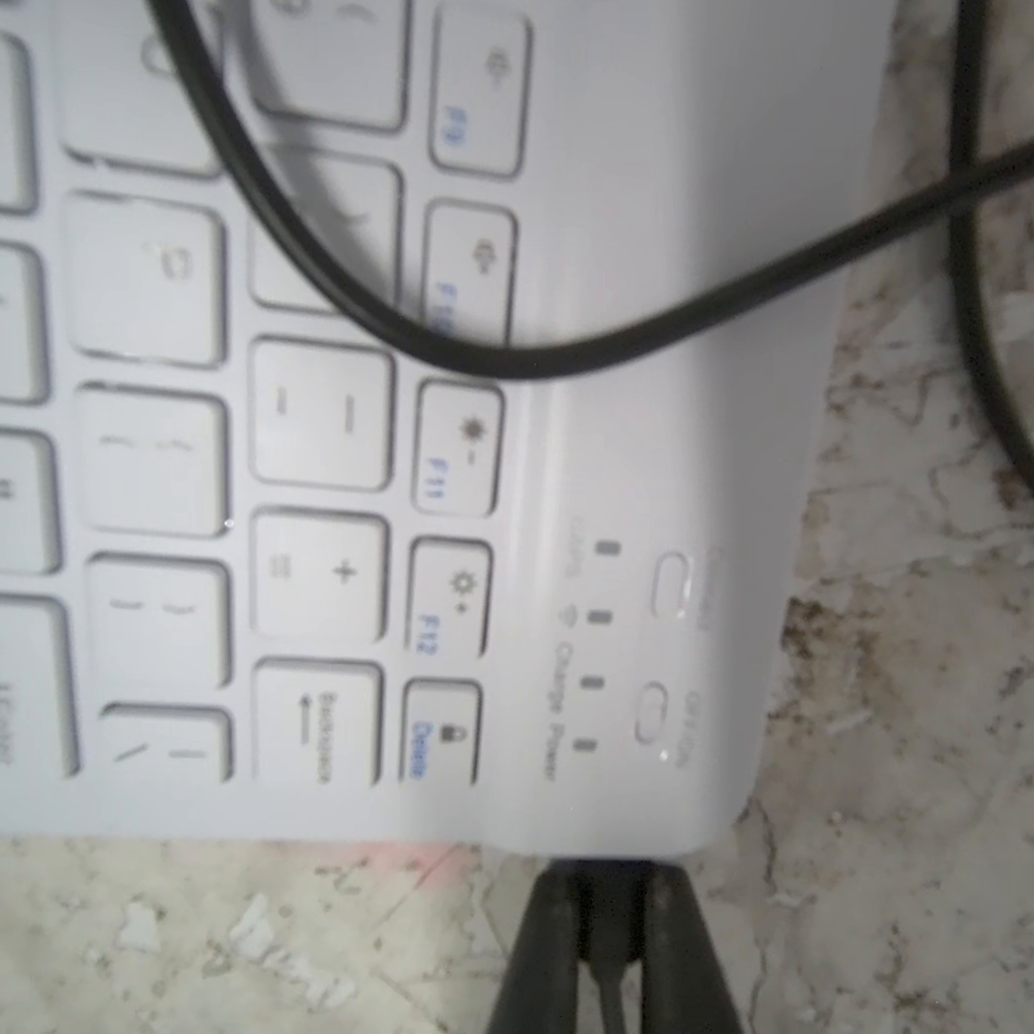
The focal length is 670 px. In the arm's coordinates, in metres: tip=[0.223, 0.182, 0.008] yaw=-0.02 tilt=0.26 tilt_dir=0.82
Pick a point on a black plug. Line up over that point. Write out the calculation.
Black plug: pixel (610, 908)
Where the gripper would land: (596, 914)
Offset right in the picture ≈ 0.002 m
Offset up in the picture ≈ 0.002 m
Picture right, in the arm's axes = (cos(yaw), sin(yaw)) = (cos(-0.02), sin(-0.02)) = (1.000, -0.020)
Picture up, in the arm's axes = (-sin(yaw), cos(yaw)) = (0.020, 1.000)
Move = offset right * picture right + offset up * picture up = 0.002 * (1.000, -0.020) + 0.002 * (0.020, 1.000) = (0.002, 0.002) m
New position = tip + move = (0.223, 0.182) + (0.002, 0.002) = (0.225, 0.184) m
Length of the move = sqrt(0.002^2 + 0.002^2) = 0.003 m
Lined up before the move (within 0.02 m)? 0.003 < 0.02, so yes
